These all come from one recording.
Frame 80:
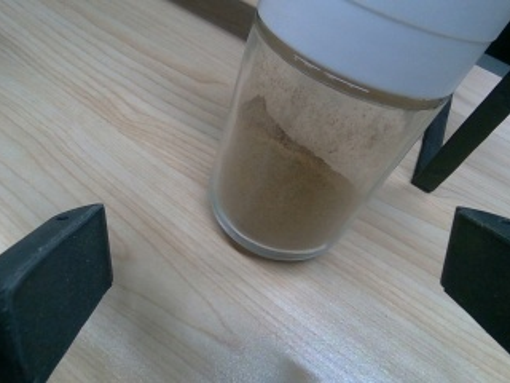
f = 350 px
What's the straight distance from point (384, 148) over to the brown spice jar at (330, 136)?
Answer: Best guess: 1.1 cm.
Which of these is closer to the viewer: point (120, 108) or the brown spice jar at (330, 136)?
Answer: The brown spice jar at (330, 136) is closest.
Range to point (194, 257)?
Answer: Depth: 8.5 cm.
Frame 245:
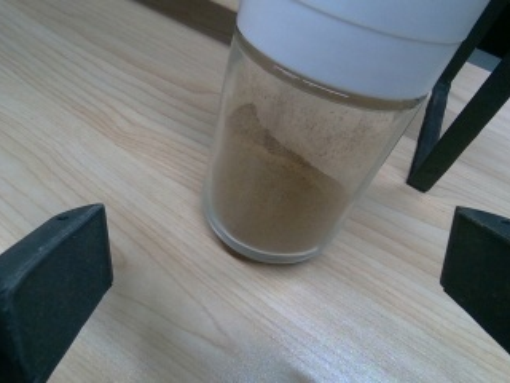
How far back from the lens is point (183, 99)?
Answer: About 13.4 cm from the camera.
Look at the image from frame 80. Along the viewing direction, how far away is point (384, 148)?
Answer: Roughly 6.3 cm from the viewpoint.
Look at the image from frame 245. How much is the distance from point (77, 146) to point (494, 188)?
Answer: Somewhere around 16.0 cm.
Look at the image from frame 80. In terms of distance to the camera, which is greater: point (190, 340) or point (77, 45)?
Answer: Point (77, 45) is more distant.
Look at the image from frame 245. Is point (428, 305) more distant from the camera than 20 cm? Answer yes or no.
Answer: no
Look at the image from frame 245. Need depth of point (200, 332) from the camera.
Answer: 7.5 cm.
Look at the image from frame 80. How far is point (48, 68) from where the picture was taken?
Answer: It's about 11.6 cm away.
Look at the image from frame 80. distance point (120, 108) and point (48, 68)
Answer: The distance is about 3.0 cm.
